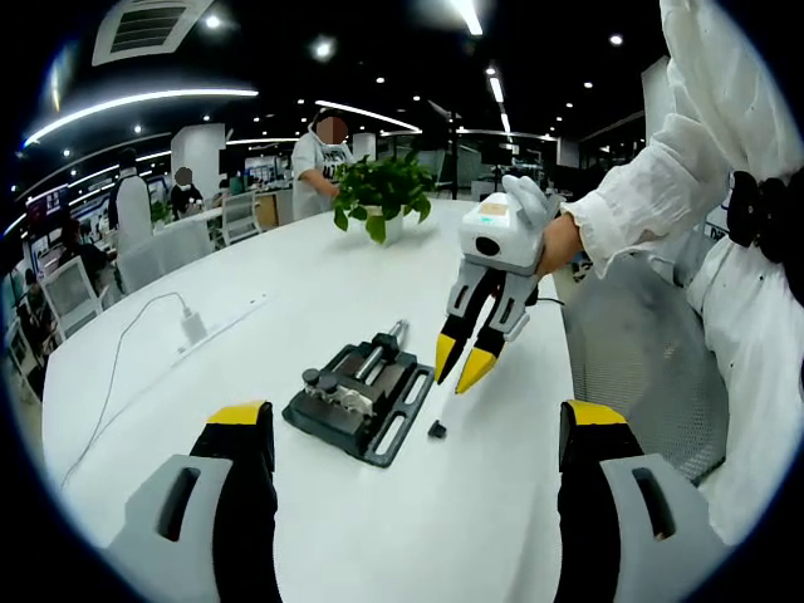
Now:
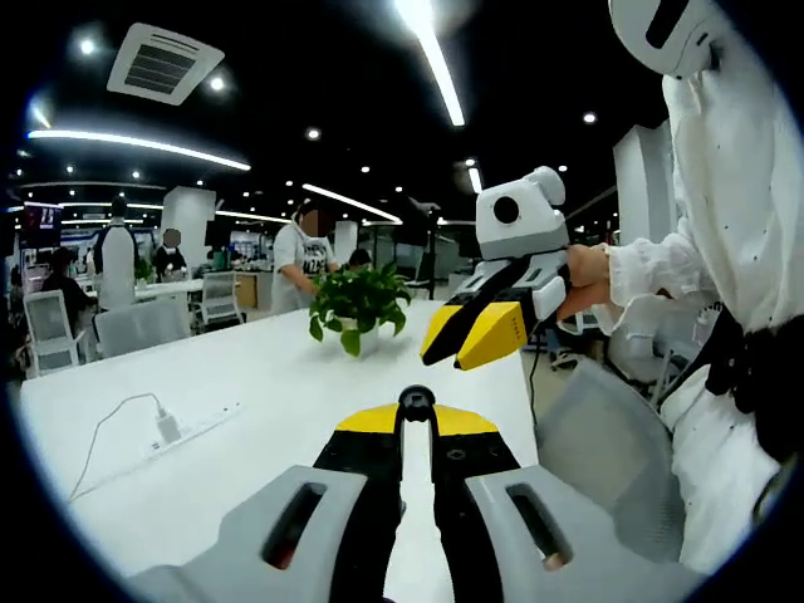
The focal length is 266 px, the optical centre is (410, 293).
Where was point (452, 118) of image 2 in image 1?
[469, 26]
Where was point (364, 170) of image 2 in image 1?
[380, 81]
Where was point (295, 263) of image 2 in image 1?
[316, 168]
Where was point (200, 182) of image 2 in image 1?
[206, 118]
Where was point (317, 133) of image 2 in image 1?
[327, 48]
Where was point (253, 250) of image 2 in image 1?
[269, 173]
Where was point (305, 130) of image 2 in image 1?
[314, 42]
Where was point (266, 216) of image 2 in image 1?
[280, 138]
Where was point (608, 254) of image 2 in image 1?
moved
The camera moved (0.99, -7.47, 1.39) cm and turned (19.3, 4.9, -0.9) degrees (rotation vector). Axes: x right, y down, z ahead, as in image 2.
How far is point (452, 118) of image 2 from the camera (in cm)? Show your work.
In image 1: (469, 26)
Lens distortion: too large to triangulate
Depth by eye: about 220.5 cm
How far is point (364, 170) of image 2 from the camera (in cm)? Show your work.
In image 1: (380, 81)
Lens distortion: too large to triangulate
Depth by eye: about 446.2 cm
